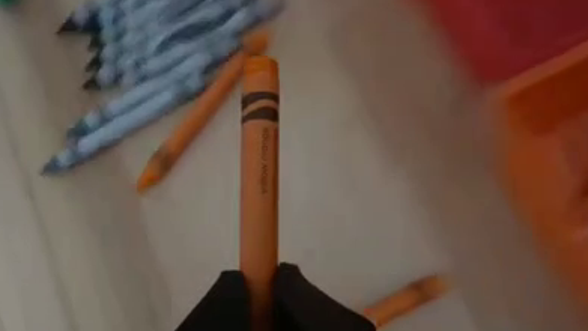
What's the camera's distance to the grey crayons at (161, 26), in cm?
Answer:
Approximately 23.2 cm.
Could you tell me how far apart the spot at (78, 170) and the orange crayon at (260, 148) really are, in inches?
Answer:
I get 6.1 in.
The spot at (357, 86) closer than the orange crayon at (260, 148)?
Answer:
No.
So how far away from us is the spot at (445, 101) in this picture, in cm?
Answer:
Maybe 21.8 cm.
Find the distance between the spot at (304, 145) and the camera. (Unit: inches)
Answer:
The spot at (304, 145) sits about 8.6 in away.
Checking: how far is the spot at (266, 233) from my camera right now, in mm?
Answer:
I'd estimate 99 mm.
